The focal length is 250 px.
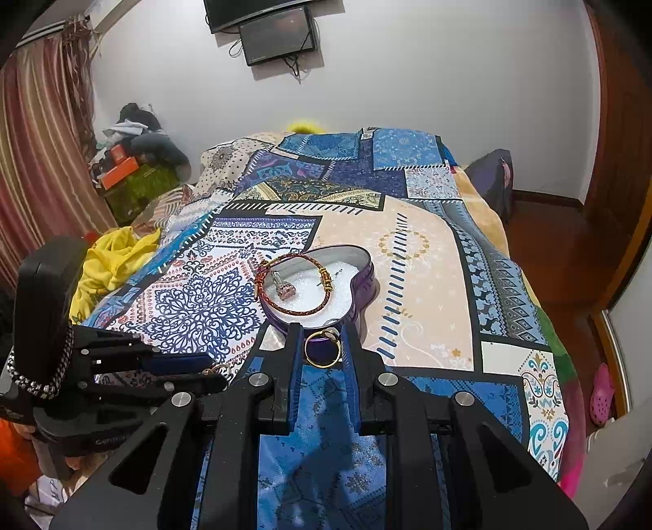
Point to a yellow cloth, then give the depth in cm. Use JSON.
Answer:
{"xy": [118, 256], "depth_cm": 54.8}

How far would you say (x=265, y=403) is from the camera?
70 mm

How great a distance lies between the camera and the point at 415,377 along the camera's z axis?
0.467 ft

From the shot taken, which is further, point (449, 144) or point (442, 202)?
point (449, 144)

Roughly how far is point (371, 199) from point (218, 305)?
245 millimetres

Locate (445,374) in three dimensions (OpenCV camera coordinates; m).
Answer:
(0.083, 0.068, 0.138)

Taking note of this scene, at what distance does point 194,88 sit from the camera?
3.872 ft

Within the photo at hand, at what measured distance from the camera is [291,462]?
0.395 ft

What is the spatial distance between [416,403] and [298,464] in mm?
101

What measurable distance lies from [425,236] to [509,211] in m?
1.272

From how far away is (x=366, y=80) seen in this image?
3.461 ft

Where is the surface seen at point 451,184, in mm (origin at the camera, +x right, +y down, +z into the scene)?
(316, -201, 511)

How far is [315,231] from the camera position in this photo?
0.998 ft

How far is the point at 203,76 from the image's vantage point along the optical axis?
3.679ft

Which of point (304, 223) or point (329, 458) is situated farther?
point (304, 223)

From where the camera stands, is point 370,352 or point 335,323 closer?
point 370,352

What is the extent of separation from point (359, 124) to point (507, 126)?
92.3cm

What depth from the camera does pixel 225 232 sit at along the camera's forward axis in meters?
0.346

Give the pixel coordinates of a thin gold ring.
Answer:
(322, 350)

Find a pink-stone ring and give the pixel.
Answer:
(286, 292)

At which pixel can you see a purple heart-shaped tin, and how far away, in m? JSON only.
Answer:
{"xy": [365, 281], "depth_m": 0.196}
